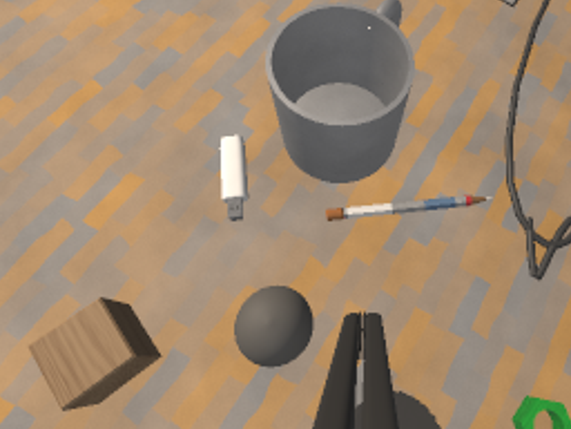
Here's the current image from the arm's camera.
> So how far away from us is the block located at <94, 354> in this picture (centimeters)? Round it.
23
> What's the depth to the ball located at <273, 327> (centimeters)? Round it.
22
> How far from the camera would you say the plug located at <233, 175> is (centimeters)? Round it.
28
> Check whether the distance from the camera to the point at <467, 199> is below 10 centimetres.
No
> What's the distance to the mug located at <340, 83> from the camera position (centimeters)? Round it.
30
